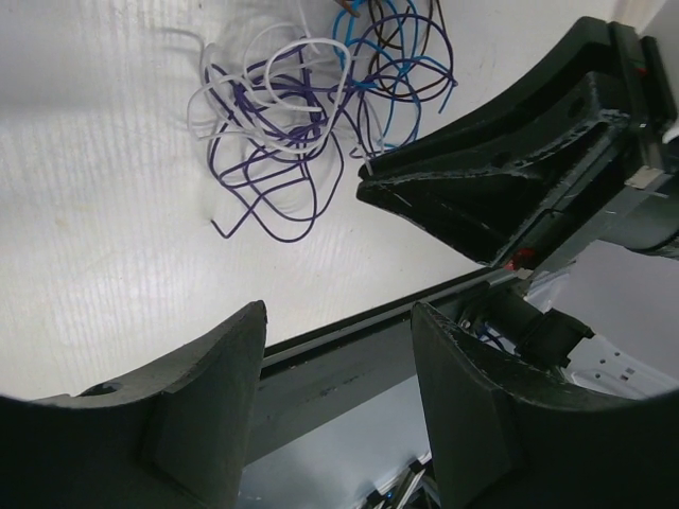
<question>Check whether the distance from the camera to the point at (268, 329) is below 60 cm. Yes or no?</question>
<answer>yes</answer>
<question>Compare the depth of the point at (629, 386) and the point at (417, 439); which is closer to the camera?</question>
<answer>Going with the point at (629, 386).</answer>
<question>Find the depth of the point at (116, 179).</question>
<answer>The camera is 19.3 cm from the point at (116, 179).</answer>
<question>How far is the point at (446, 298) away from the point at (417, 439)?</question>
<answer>~42.6 cm</answer>
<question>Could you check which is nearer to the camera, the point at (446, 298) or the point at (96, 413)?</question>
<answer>The point at (96, 413) is nearer.</answer>
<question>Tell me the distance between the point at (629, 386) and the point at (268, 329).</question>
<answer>Looks like 41.1 cm.</answer>
